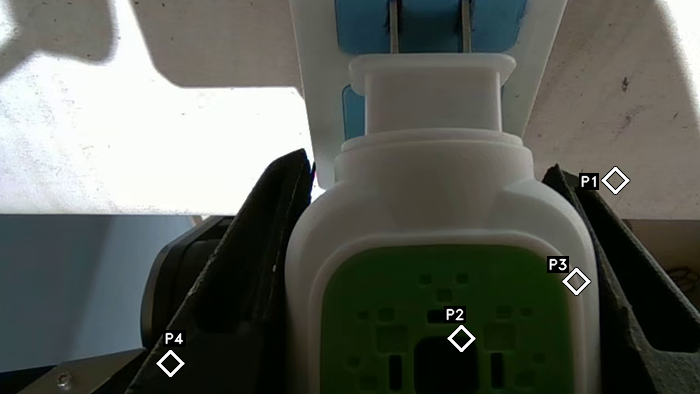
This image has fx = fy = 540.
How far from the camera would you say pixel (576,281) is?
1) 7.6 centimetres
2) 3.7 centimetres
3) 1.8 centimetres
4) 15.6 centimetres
1
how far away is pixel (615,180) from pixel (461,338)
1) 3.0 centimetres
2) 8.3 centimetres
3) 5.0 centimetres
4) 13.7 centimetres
4
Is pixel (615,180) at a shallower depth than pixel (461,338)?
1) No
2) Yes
1
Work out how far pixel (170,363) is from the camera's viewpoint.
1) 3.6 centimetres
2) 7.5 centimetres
2
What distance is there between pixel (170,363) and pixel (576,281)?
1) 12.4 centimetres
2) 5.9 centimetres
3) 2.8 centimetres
2
